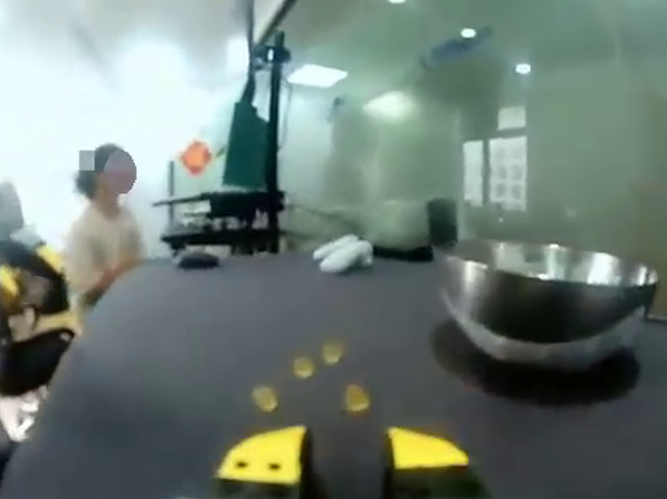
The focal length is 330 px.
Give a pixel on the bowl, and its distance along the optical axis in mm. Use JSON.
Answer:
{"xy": [549, 304], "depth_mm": 154}

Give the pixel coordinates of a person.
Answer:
(103, 250)

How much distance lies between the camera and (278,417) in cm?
17.8

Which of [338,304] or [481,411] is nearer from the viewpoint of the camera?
[481,411]

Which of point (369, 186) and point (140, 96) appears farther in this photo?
point (140, 96)

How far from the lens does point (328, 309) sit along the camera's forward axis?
390 mm

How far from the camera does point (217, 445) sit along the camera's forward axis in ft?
0.483

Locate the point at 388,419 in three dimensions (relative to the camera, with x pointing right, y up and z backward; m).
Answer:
(0.033, -0.102, -0.175)

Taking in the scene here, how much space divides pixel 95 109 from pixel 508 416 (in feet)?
15.879

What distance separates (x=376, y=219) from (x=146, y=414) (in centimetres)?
95.6

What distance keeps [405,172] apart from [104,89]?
4.309 metres

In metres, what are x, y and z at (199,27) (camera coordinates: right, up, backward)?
(-1.534, 2.568, -2.847)

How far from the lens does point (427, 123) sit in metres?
0.800

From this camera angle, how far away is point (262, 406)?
0.188 meters

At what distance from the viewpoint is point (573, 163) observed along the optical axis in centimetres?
45.4

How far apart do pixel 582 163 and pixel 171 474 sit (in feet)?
2.179

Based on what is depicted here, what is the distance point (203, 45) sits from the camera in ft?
10.049

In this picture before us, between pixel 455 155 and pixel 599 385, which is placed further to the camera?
pixel 455 155

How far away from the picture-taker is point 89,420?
14.7 cm
